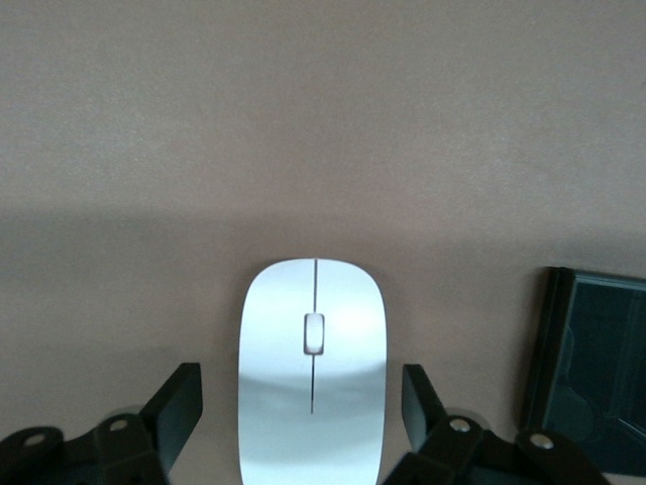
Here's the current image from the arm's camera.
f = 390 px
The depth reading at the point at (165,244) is 16.2 centimeters.
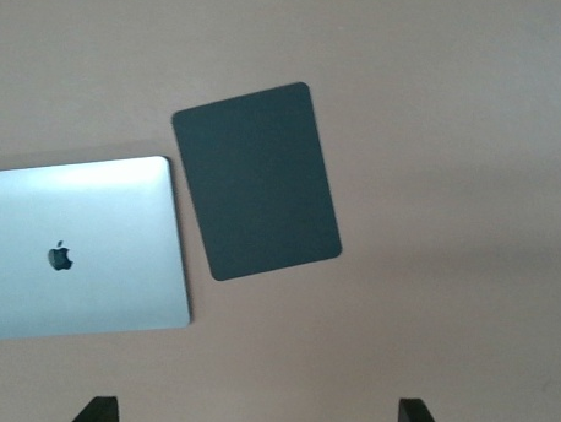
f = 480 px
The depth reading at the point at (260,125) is 55.5 centimeters.
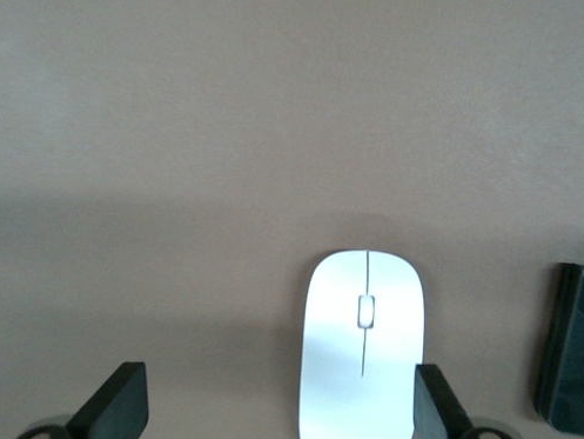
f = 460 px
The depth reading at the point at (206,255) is 23.6 centimeters.
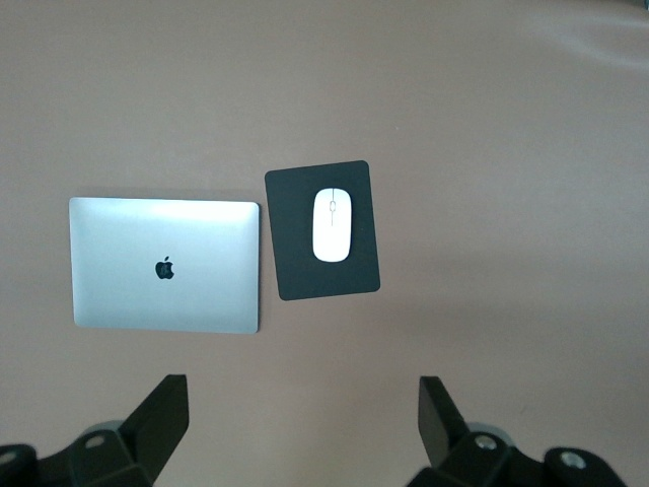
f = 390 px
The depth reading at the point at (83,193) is 62.6 centimeters.
